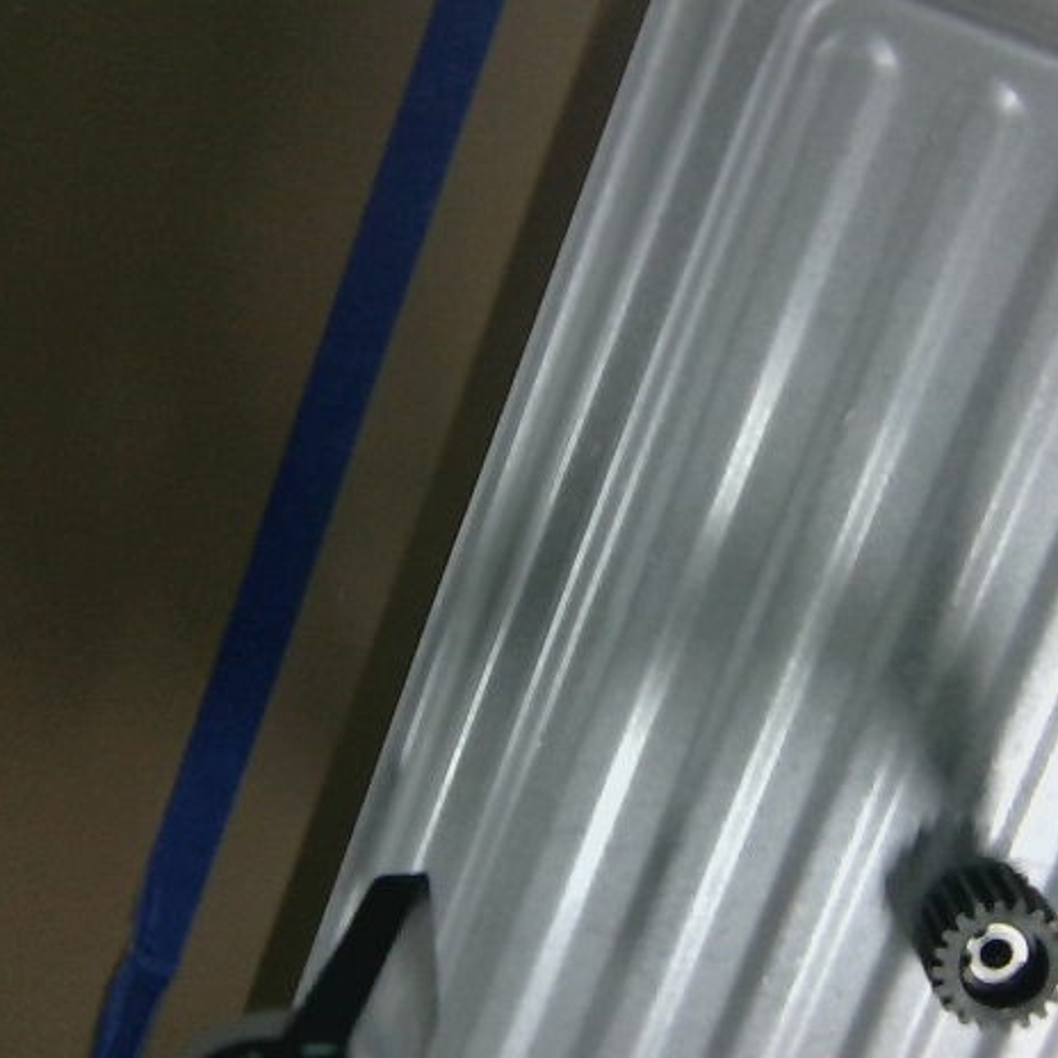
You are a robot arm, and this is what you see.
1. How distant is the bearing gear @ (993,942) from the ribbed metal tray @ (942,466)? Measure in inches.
2.8 inches.
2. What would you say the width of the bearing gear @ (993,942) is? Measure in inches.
0.8 inches.
